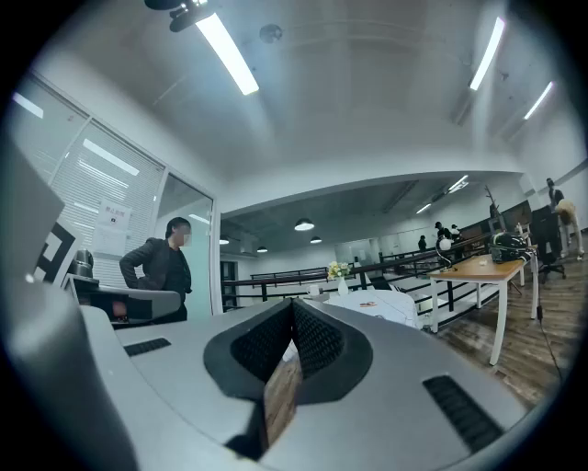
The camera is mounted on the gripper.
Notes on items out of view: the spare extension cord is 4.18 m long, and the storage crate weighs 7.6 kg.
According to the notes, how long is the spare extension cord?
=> The spare extension cord is 4.18 m long.
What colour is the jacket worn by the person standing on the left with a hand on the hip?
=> The jacket is black.
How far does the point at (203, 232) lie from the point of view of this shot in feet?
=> I'd estimate 6 feet.
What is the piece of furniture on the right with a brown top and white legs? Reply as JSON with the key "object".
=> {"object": "table"}
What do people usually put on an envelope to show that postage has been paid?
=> A postage stamp
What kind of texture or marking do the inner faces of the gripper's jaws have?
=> The inner faces of the jaws are covered in a fine, grid-like texture.
